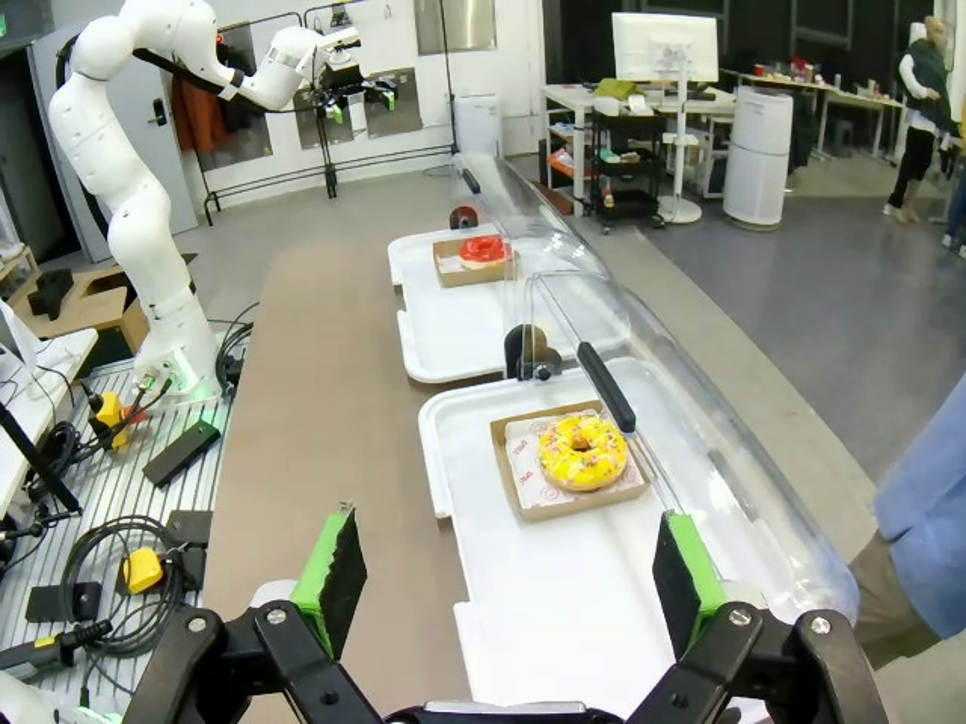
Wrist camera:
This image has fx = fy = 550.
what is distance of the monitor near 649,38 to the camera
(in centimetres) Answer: 215.9 cm.
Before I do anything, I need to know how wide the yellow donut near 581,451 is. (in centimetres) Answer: Around 9.1 cm across.
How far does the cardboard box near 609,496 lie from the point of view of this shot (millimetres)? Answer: Its depth is about 528 mm.
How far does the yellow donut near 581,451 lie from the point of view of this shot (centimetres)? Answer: 56.4 cm or so.
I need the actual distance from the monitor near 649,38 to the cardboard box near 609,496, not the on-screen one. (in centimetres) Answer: My estimate is 243.5 cm.
